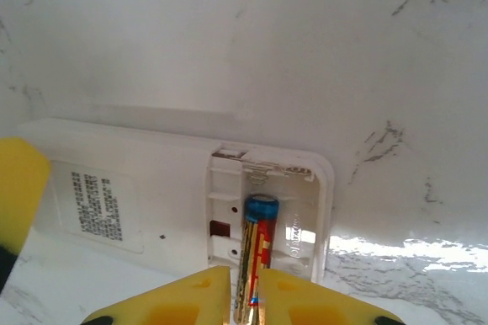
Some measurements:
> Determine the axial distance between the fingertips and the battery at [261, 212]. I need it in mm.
Approximately 15 mm.
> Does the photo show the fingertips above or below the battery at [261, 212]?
Below.
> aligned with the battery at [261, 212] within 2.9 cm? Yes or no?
Yes
